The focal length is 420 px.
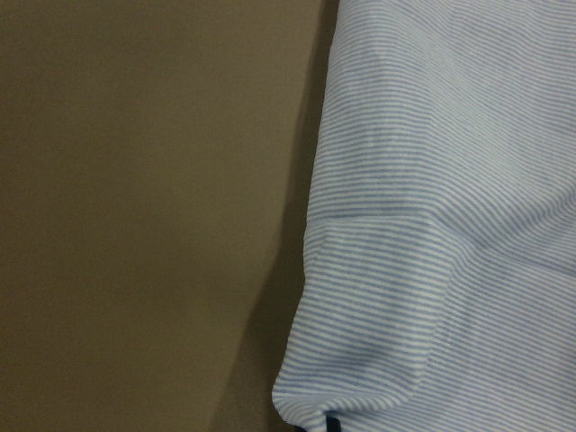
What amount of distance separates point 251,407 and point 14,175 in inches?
5.86

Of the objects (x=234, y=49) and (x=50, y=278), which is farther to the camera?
(x=234, y=49)

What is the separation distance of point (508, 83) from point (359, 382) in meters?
0.166

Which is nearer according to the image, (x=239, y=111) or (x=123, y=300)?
(x=123, y=300)

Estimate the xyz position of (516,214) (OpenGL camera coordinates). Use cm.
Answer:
(10.1, 0.2, -18.5)

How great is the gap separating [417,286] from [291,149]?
0.308ft

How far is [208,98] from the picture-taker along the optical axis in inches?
8.16

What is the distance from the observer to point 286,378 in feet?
0.523

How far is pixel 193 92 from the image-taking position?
20.6cm

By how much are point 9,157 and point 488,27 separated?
244 mm

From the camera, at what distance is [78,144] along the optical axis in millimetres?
194

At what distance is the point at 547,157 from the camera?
0.204 meters

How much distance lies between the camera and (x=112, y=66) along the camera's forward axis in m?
0.202

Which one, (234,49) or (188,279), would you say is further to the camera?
(234,49)

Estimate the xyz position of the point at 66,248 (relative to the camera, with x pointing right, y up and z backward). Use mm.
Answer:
(-99, -14, -187)

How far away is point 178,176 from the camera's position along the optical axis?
19.9cm

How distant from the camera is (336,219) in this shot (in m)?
0.170

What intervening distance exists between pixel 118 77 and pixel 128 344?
125 millimetres

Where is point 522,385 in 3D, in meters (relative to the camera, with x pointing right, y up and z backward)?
(0.108, -0.077, -0.192)

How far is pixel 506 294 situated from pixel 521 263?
0.68 inches

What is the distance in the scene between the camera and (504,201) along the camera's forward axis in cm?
18.0
